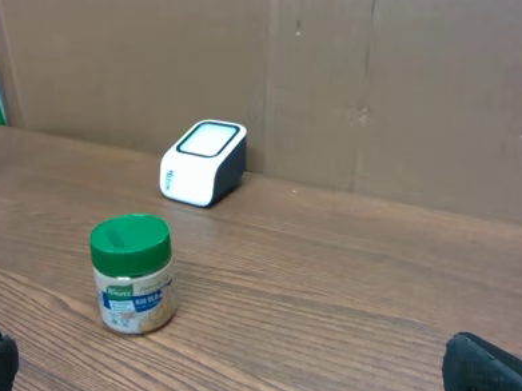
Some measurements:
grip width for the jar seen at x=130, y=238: 0.062 m
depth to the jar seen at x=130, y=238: 0.355 m
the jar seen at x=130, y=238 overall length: 0.100 m
